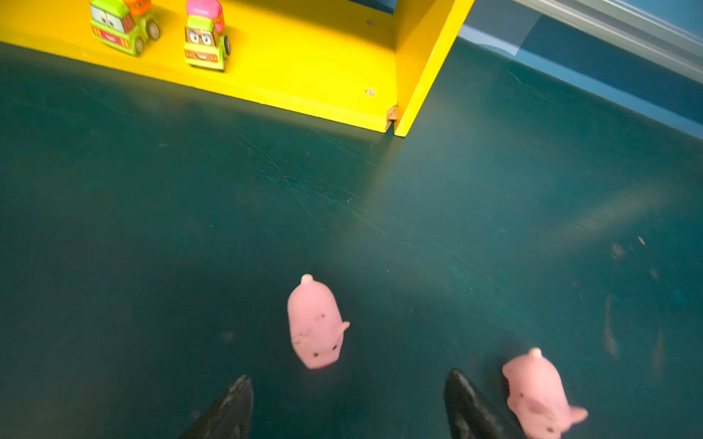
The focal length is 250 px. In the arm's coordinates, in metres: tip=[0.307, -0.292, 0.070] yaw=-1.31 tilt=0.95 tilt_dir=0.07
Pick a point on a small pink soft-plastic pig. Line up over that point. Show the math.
Small pink soft-plastic pig: at (538, 404)
Going straight down, the gripper lands at: (321, 374)
Error right in the image ≈ 0.125 m
Error up in the image ≈ -0.016 m
Image right, in the arm's axes = (cos(yaw), sin(yaw)) = (cos(-1.31), sin(-1.31)) = (0.258, -0.966)
Image up, in the arm's axes = (-sin(yaw), cos(yaw)) = (0.966, 0.258)
Move = error right * image right + error up * image up = 0.125 * (0.258, -0.966) + (-0.016) * (0.966, 0.258) = (0.017, -0.125) m
Goal = tip + move = (0.307, -0.292) + (0.017, -0.125) = (0.324, -0.417) m
Distance to move = sqrt(0.017^2 + (-0.125)^2) = 0.126 m
Lined up before moving (within 0.02 m)? 0.126 >= 0.02, so no
